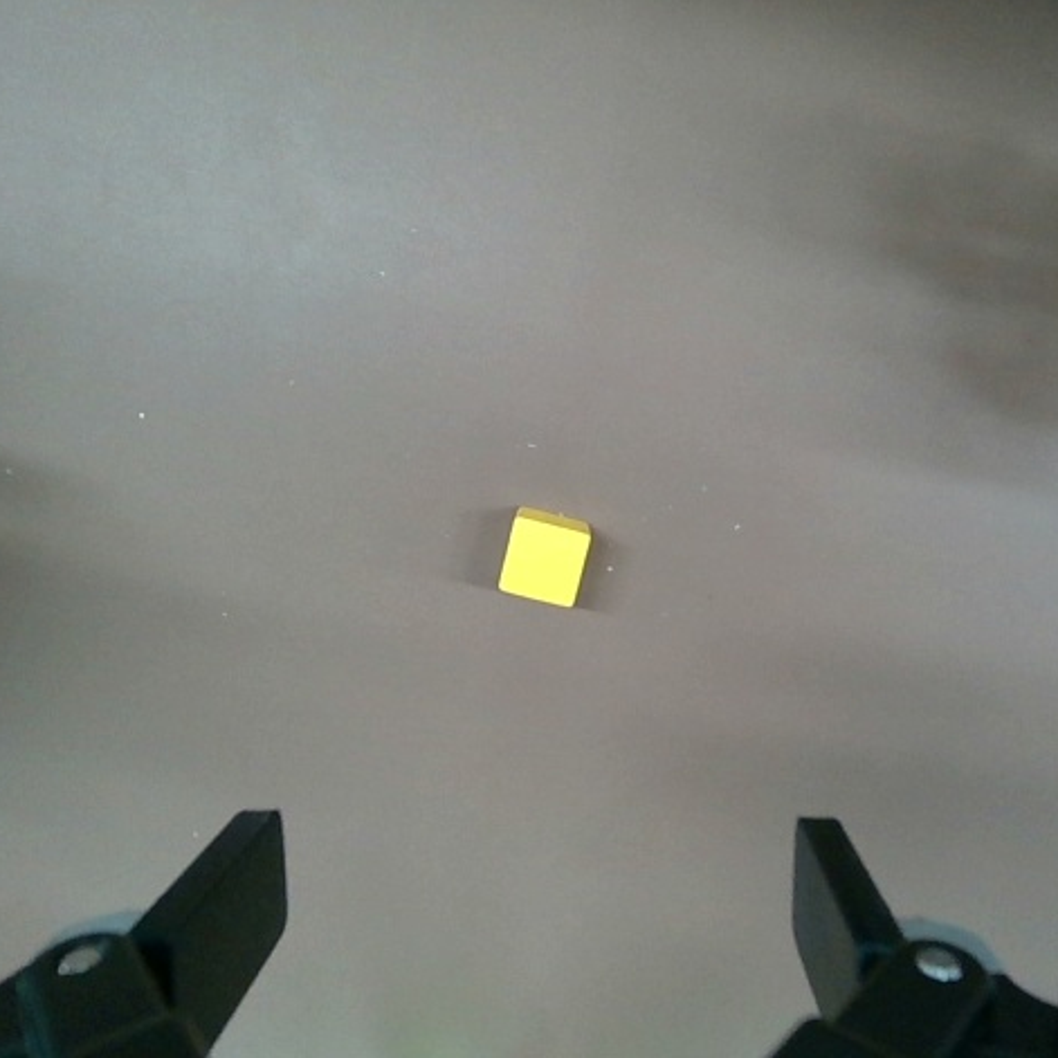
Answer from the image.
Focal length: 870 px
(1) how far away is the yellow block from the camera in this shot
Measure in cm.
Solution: 55.4
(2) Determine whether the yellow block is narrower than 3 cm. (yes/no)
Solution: no
